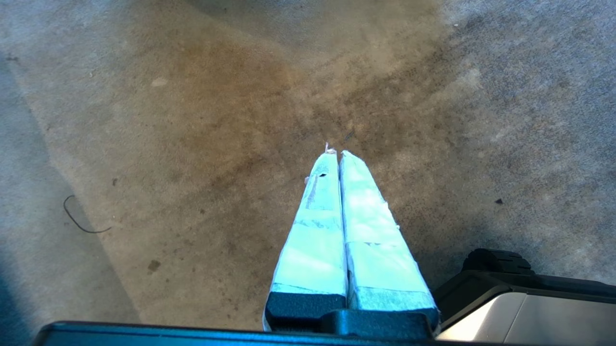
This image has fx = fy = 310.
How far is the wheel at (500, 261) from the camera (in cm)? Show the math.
Actual span ≈ 10.1 cm
Edges: (465, 259), (528, 263)
Span in the image = √((528 - 465)² + (263 - 259)²) = 63 px
Depth = focal length × actual span / span in the image = 310 × 10.1 / 63 = 49.7 cm
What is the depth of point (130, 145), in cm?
58.0
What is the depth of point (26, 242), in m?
0.578
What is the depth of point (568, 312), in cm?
35.3
